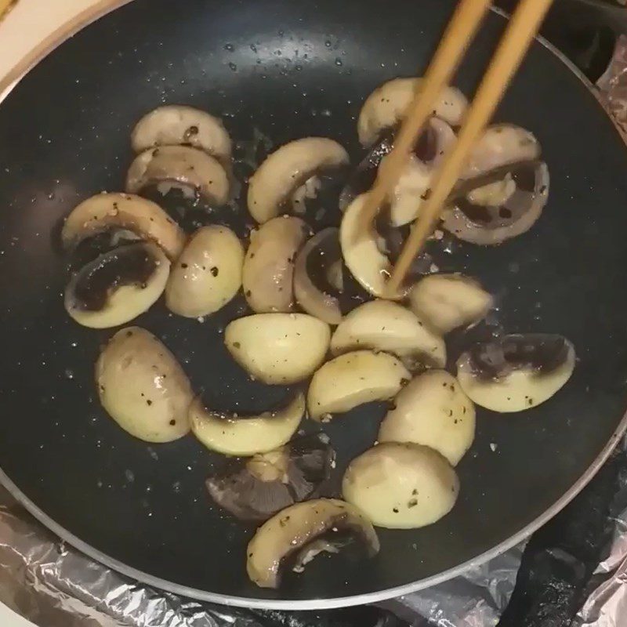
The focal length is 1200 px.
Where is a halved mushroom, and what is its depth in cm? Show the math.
Pixel: (304, 538)
Opposite edges: (246, 561), (362, 514)
Size in the image = √((362 - 246)² + (561 - 514)²) = 125 px
True size ≈ 4.5 cm
Distance from the camera = focal length × true size / size in the image = 1200 × 4.5 / 125 = 43.2 cm
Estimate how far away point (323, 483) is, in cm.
45.2
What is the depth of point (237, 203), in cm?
48.0
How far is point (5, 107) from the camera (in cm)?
45.7
